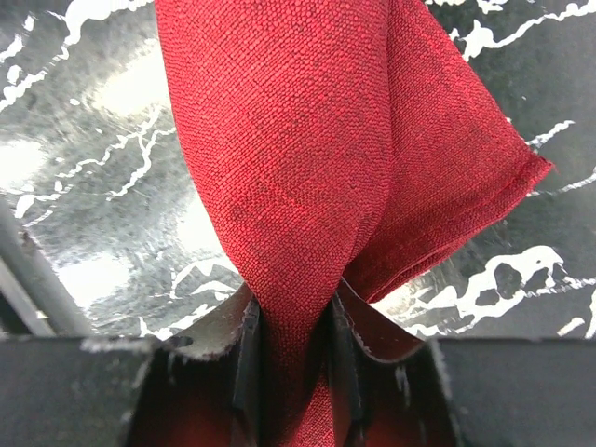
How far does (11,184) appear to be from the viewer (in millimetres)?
153

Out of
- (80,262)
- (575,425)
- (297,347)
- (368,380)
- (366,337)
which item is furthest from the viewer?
(80,262)

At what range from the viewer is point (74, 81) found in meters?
0.138

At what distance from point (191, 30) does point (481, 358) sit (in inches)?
3.69

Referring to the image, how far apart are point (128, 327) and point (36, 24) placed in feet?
0.422

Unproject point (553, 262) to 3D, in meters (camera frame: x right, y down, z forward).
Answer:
(0.101, 0.014, 0.145)

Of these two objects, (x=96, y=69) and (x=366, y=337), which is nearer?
(x=366, y=337)

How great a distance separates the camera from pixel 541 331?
15.4 cm

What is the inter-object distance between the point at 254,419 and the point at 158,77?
121 millimetres

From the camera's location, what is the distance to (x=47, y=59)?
0.136m

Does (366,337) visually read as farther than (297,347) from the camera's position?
No

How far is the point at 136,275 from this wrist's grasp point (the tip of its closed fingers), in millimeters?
73

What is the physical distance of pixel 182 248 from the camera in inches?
6.14

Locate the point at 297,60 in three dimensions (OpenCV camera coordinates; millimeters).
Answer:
(-1, -40, 87)

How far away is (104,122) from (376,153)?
108 mm

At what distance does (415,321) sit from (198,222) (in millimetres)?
102

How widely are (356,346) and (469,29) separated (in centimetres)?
11.4

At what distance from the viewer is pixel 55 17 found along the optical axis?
0.432ft

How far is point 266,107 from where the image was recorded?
8.9cm

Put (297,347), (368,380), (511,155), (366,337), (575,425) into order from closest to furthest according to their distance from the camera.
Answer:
1. (575,425)
2. (368,380)
3. (366,337)
4. (297,347)
5. (511,155)

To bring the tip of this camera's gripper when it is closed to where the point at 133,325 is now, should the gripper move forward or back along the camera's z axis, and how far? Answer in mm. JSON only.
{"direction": "forward", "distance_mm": 21}

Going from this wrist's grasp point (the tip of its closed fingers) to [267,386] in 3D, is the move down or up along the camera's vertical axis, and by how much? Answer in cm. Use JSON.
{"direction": "down", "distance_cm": 2.9}

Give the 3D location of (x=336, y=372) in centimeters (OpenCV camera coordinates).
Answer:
(1.0, 4.1, 10.3)

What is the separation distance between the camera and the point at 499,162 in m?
0.130

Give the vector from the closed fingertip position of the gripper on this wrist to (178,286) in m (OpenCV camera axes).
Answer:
(-0.053, 0.007, 0.013)

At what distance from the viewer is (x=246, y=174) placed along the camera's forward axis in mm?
94

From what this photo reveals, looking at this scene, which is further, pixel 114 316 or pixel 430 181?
pixel 114 316
